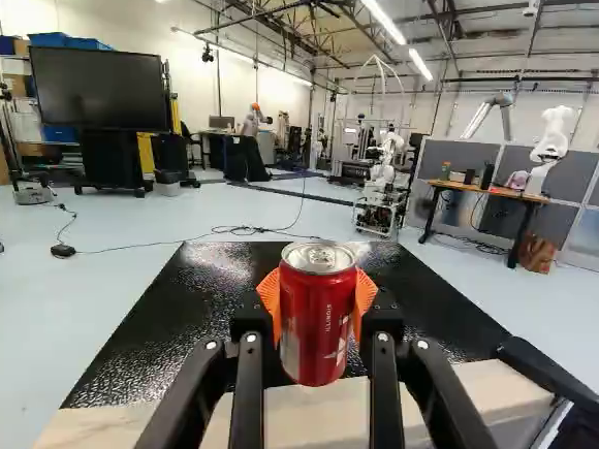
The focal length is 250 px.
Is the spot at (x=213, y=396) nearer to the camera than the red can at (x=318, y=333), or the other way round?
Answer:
The spot at (x=213, y=396)
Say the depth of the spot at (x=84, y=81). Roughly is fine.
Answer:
3.2 m
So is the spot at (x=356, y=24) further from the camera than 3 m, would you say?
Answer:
Yes
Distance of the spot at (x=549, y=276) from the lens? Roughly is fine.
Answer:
2.2 m
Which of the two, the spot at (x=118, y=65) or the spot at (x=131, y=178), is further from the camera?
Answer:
The spot at (x=131, y=178)
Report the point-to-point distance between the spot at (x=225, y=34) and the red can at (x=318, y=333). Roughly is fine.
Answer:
8.2 m
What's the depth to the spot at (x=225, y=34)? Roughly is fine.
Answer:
6.5 m
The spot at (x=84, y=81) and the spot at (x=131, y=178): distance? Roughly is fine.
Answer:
1.3 m
